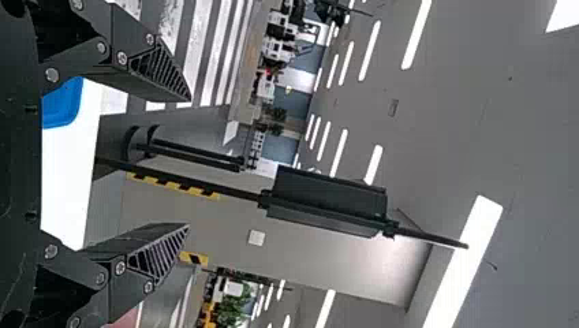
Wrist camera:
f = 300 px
In this image, the depth of point (432, 82) is roughly 3.23 m.
The distance between the lens and point (551, 290) is 1.51 m.
Of point (358, 290) and point (376, 49), the one farther from the camera is point (376, 49).
From point (458, 209) to point (376, 49) it is 4.14 m.
Looking through the camera, point (354, 96) is about 6.33 m away.
In this image, the depth of point (458, 209) is roughly 2.35 m.
Looking through the camera, point (520, 32) is about 2.16 m away.
